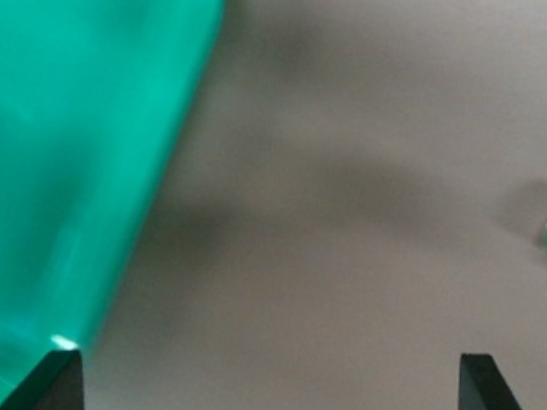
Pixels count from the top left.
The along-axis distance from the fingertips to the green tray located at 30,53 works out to 9.4 centimeters.
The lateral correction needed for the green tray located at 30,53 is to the left.
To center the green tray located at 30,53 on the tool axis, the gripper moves 10.1 centimeters to the left and 8.3 centimeters up.
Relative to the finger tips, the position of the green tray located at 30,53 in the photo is higher.
